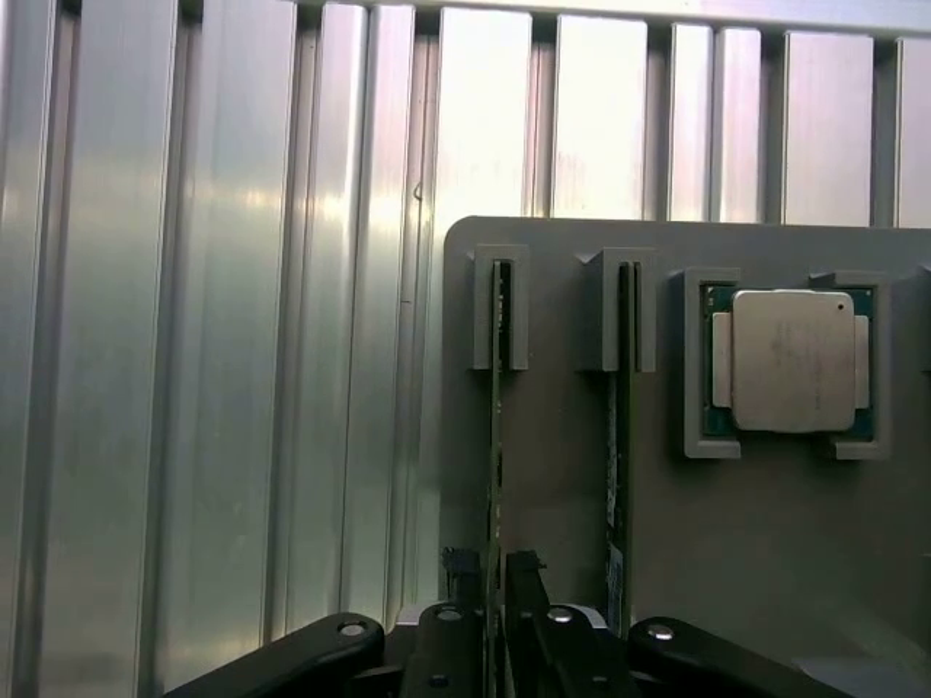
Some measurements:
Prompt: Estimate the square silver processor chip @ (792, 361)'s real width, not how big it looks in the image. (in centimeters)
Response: 3.8 cm.

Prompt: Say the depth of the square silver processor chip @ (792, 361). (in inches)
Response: 6.7 in.

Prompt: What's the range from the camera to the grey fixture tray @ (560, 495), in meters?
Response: 0.181 m.

